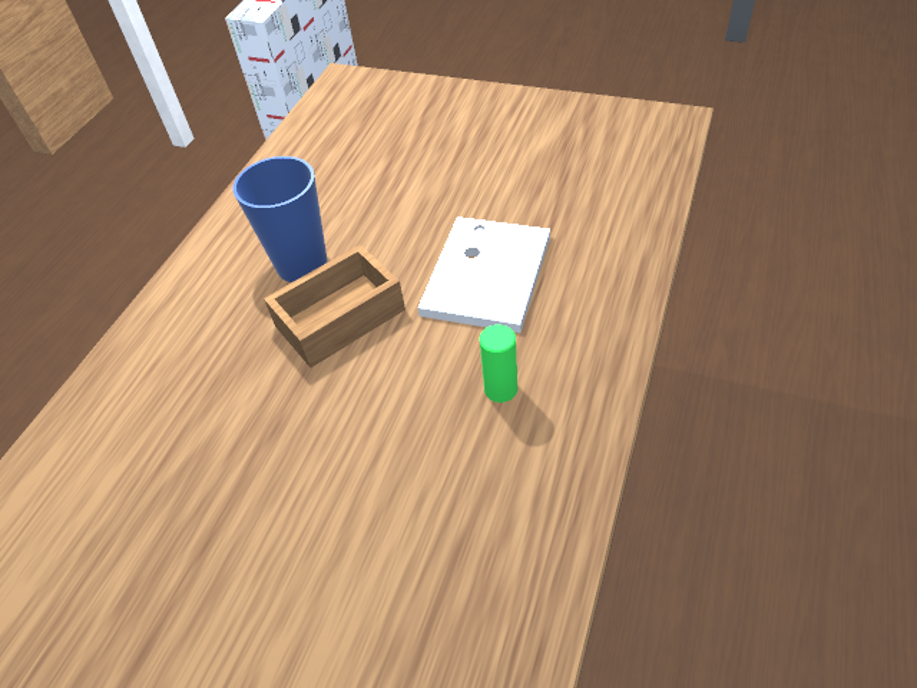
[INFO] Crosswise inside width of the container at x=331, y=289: 5.3 cm
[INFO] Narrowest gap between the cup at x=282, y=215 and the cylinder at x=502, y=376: 21.3 cm
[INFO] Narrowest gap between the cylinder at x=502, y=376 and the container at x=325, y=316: 11.9 cm
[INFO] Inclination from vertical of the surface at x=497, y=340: 90°
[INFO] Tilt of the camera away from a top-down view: 40°
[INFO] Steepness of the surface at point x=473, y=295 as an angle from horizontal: 0°
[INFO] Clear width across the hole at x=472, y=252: 1.5 cm
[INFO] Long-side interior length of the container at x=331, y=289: 9.2 cm
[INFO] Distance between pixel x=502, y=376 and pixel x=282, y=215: 24.9 cm
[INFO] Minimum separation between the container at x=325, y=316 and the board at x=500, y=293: 1.6 cm
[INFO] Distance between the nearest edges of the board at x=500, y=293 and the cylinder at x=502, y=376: 5.2 cm
